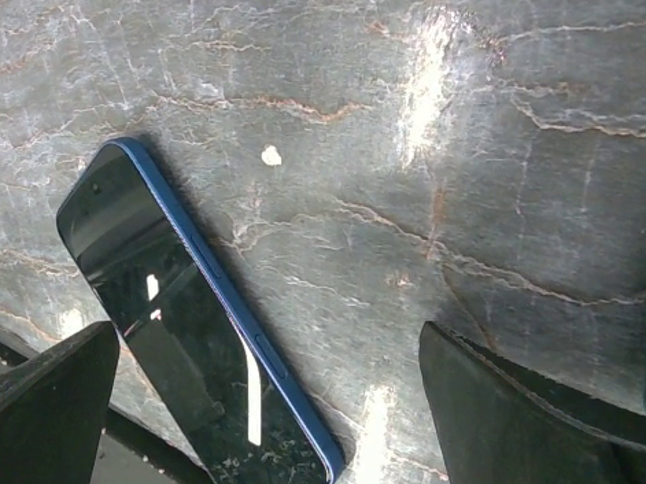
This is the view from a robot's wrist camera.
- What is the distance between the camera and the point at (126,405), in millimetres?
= 255
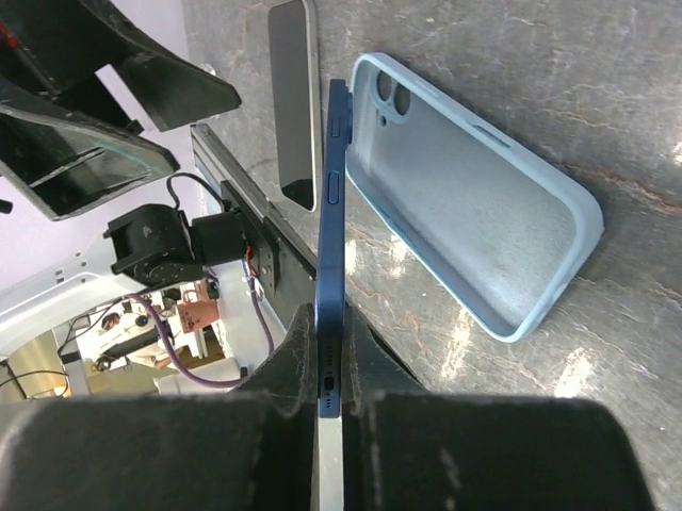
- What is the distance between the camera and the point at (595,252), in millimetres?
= 143
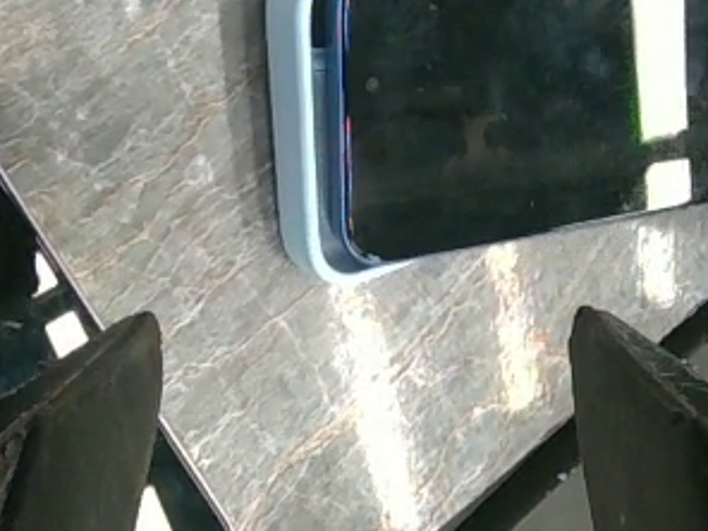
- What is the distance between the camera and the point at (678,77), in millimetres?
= 220
